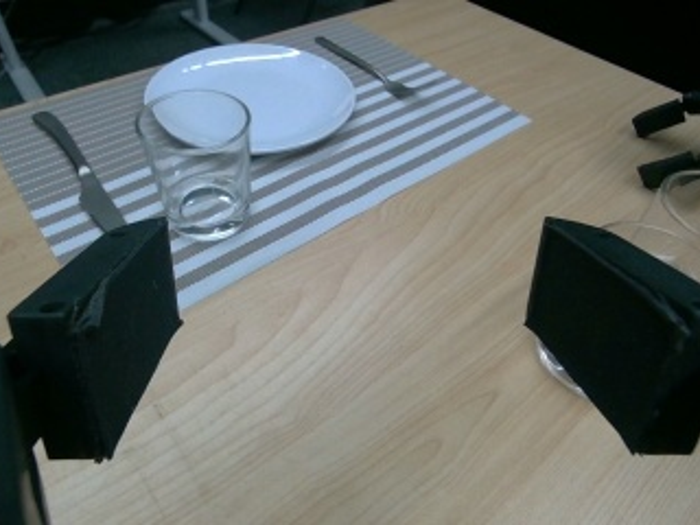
The actual distance between the point at (397, 405) and the point at (512, 289) is close to thirteen centimetres.
The distance between the lens and the point at (593, 95) is fifty-five centimetres.
The z-distance from the camera to the point at (512, 289) is thirty-five centimetres.
Along the camera's viewing axis, the point at (561, 53) is sixty-two centimetres out.
The segment joining the point at (547, 77) and the point at (670, 499) has a length of forty-seven centimetres.
